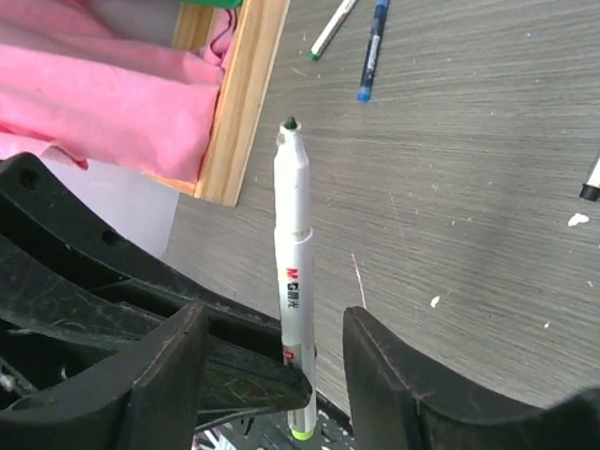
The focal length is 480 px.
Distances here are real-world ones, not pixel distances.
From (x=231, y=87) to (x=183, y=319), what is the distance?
0.48 metres

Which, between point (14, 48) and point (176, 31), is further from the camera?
point (176, 31)

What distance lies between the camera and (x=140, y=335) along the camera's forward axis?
0.14 m

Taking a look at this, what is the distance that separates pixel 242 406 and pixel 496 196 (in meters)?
0.24

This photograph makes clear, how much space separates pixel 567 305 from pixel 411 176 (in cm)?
15.2

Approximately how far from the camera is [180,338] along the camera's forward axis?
4.28 inches

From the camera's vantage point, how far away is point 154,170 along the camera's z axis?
53.4cm

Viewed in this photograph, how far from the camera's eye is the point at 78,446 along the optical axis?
53 mm

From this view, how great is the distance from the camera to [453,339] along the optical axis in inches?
12.87

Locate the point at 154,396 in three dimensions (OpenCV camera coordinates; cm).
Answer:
(-2.6, 3.1, 8.4)

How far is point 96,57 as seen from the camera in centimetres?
58.8

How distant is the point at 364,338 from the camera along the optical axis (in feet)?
0.36

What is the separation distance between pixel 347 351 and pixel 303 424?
4.9 cm

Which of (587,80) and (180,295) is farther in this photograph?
(587,80)

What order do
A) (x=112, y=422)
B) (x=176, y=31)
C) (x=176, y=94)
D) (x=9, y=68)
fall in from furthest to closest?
(x=176, y=31) → (x=176, y=94) → (x=9, y=68) → (x=112, y=422)

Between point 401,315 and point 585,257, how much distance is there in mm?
134

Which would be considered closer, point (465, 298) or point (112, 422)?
point (112, 422)

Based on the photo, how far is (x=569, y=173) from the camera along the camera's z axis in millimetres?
289

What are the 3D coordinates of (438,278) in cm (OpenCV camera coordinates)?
(9.8, 3.8, 34.6)

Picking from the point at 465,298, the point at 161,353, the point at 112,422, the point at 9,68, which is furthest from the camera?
the point at 9,68

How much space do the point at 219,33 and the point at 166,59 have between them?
0.265 feet

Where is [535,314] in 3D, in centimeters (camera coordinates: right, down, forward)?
(13.9, 5.3, 28.7)

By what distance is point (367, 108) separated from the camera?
0.44m
